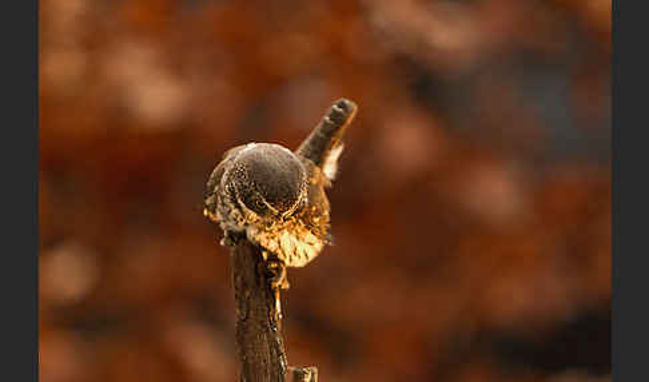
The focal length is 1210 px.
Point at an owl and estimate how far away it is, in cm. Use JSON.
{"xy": [281, 191], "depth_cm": 85.5}
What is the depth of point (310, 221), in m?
0.926
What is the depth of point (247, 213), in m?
0.886
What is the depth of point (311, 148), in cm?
95.5
